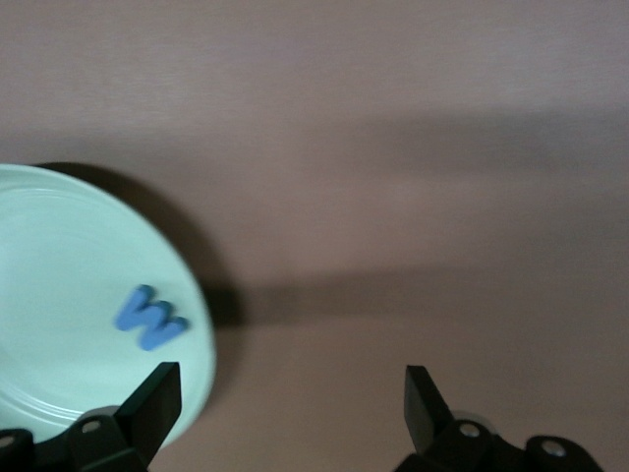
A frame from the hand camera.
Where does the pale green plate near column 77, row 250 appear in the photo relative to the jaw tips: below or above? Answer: Above.
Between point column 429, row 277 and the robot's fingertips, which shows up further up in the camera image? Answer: Point column 429, row 277.
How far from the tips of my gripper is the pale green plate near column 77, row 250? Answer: Around 161 mm.
